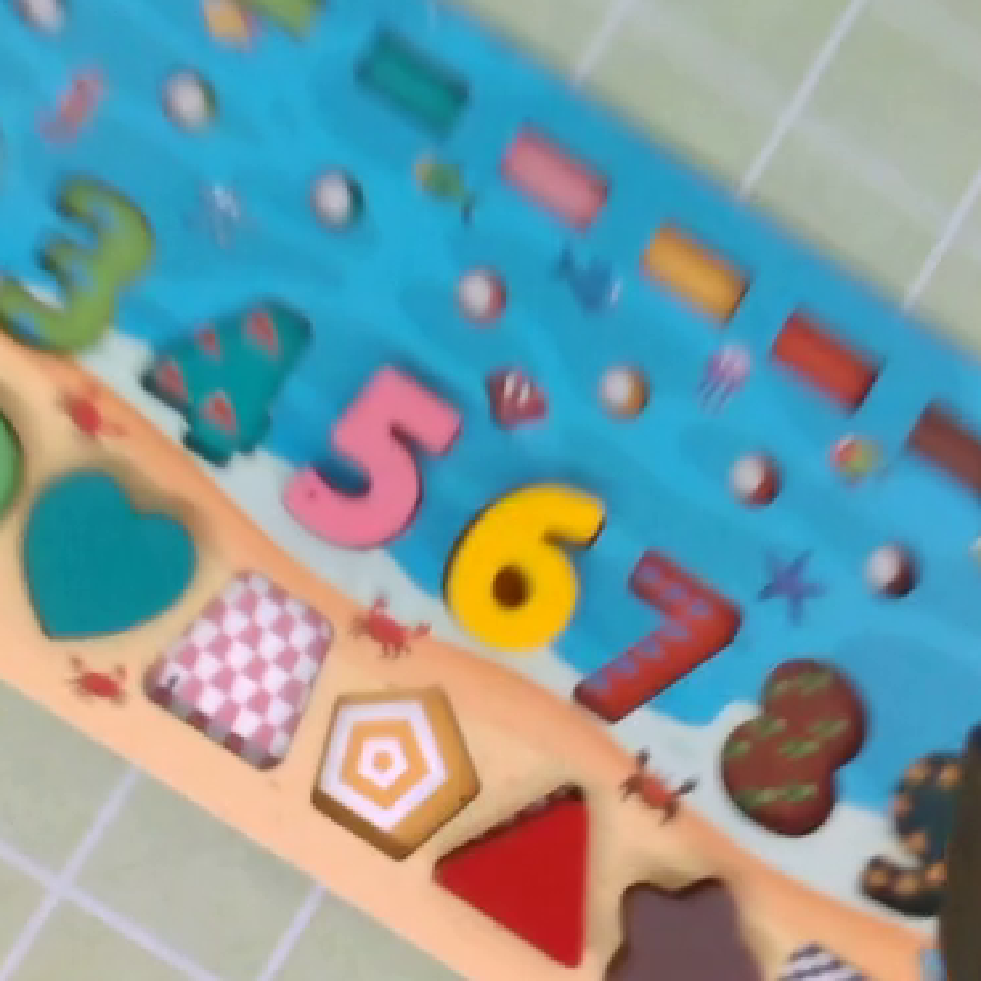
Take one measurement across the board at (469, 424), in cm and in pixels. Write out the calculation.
Physical size ≈ 18.9 cm
Opposite edges: (211, 806), (659, 146)
Size in pixels = √((659 - 211)² + (806 - 146)²) = 798 px
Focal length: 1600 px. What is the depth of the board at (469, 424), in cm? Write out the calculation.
Distance from the camera = focal length × physical size / size in pixels = 1600 × 18.9 / 798 = 37.9 cm
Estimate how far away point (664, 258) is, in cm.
39.0
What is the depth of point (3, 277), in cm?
36.2
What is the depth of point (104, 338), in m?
0.364
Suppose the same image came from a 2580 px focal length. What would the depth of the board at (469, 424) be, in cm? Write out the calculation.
Distance from the camera = focal length × physical size / size in pixels = 2580 × 18.9 / 798 = 61.1 cm
